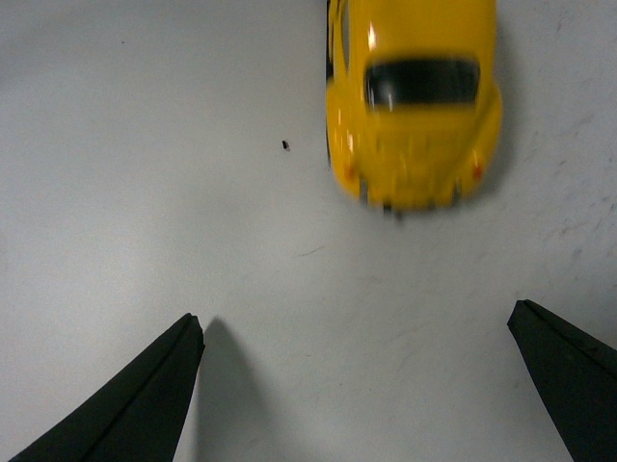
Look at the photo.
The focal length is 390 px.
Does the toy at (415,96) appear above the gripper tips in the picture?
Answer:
Yes.
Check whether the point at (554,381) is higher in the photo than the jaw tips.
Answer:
No.
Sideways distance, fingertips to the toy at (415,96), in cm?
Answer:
Right 1.6 cm.
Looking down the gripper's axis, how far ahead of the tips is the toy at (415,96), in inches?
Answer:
0.6 in.
